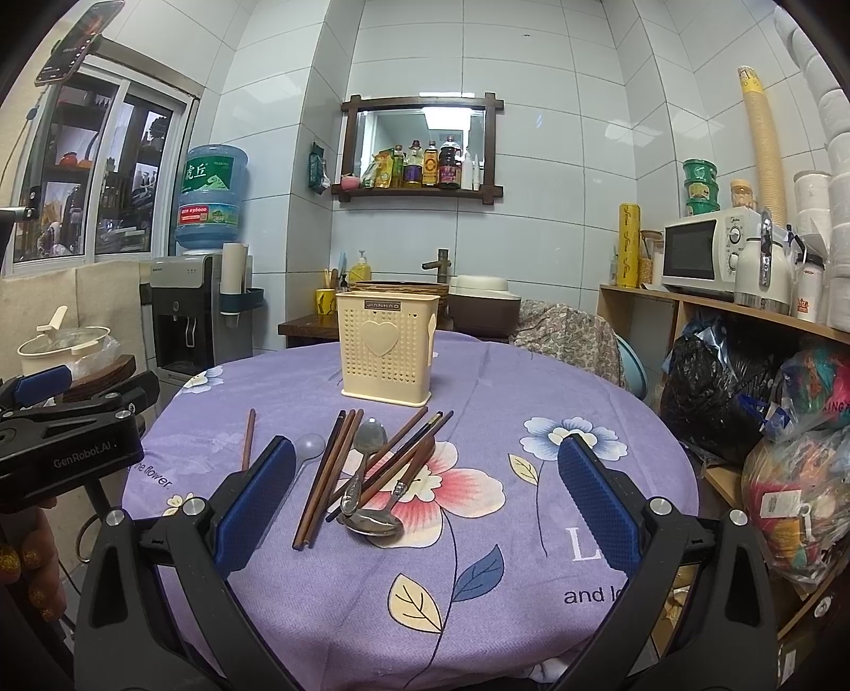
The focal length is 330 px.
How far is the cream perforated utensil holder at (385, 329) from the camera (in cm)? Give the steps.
True span ≈ 13.5 cm
Edge pixels: (340, 346), (432, 351)
Apparent span = √((432 − 340)² + (351 − 346)²) = 92 px
Depth = focal length × true span / apparent span = 330 × 13.5 / 92 = 48.4 cm
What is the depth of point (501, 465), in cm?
32.0
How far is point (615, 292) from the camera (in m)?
1.324
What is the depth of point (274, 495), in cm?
8.9
